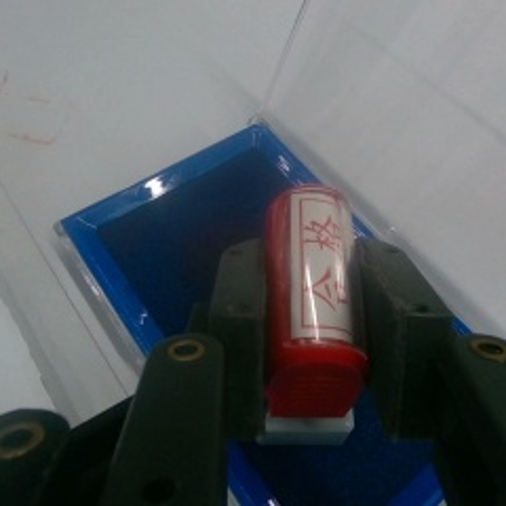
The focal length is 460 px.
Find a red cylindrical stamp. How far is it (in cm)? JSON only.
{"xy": [317, 365], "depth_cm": 8.2}
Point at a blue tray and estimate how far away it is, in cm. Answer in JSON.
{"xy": [150, 237], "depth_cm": 15.0}
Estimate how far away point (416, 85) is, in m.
0.22
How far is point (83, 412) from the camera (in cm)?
13.6
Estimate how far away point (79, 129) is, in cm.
19.3
